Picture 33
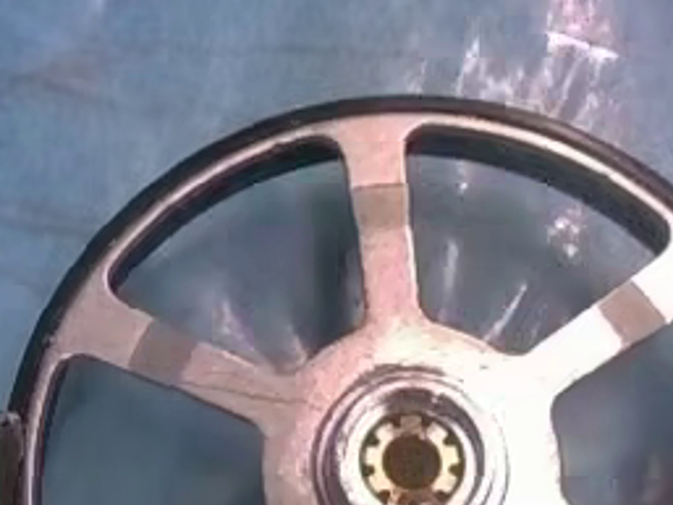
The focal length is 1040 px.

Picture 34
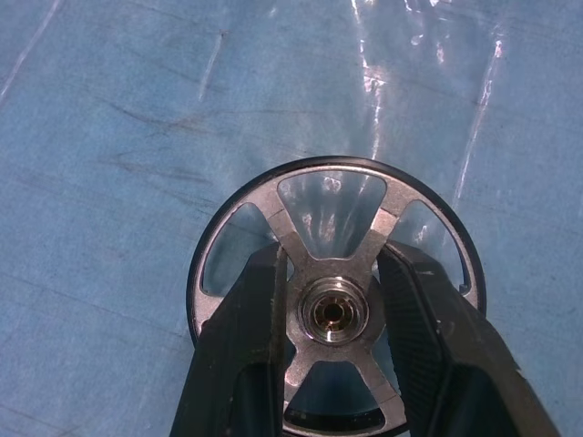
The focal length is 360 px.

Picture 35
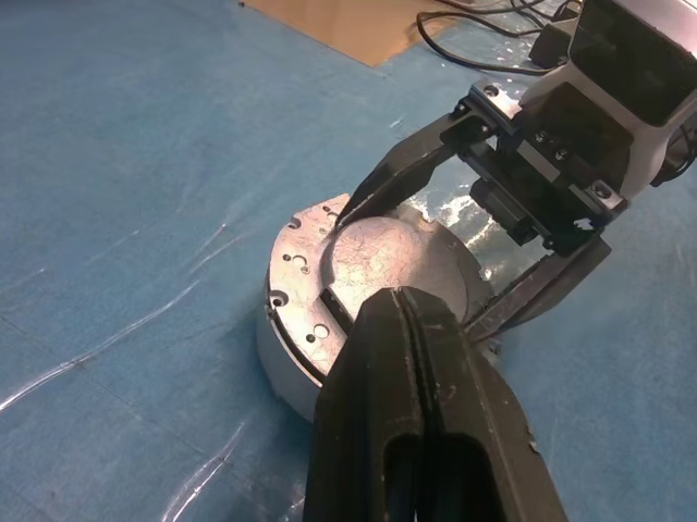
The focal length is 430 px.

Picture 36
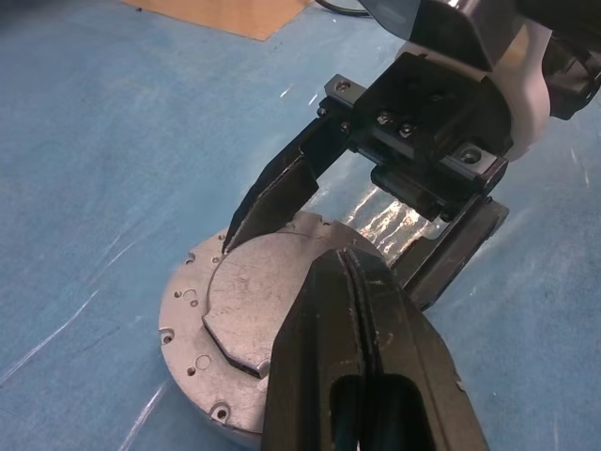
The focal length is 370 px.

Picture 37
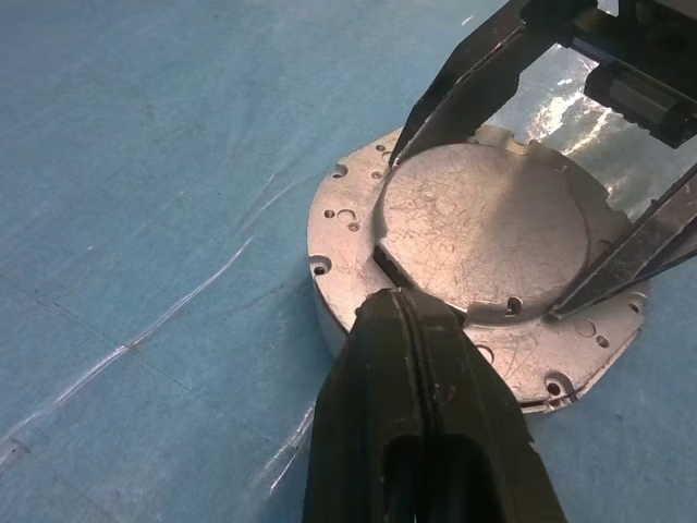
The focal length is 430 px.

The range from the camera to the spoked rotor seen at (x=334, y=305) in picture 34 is 91mm.
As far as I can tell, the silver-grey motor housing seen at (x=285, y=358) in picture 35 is 139mm from the camera.
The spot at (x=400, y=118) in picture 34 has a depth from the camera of 133mm.
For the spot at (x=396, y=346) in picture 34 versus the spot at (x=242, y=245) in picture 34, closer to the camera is the spot at (x=396, y=346) in picture 34.
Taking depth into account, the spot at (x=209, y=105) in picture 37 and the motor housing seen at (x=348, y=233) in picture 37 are 129mm apart.
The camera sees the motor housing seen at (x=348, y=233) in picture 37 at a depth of 123mm.
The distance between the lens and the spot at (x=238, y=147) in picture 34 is 132mm.
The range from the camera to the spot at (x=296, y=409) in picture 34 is 98mm.
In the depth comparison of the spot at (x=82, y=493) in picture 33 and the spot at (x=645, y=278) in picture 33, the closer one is the spot at (x=645, y=278) in picture 33.
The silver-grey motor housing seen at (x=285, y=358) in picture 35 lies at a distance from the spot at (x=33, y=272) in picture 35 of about 110mm.
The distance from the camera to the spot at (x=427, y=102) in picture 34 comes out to 133mm.
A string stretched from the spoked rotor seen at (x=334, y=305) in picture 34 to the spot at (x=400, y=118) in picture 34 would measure 78mm.
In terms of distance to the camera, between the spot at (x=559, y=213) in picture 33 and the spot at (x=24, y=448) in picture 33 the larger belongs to the spot at (x=559, y=213) in picture 33.
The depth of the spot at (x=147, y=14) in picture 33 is 139mm.
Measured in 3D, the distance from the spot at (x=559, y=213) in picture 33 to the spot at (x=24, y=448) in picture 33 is 75mm.
